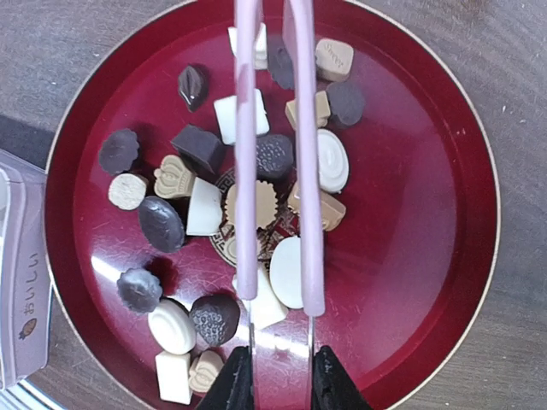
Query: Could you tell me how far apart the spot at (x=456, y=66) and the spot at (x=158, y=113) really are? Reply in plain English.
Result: The 3D distance between the spot at (x=456, y=66) and the spot at (x=158, y=113) comes to 22.3 cm.
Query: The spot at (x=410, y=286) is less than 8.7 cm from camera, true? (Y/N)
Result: N.
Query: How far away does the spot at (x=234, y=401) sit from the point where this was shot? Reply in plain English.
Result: The z-distance from the camera to the spot at (x=234, y=401) is 6.4 cm.
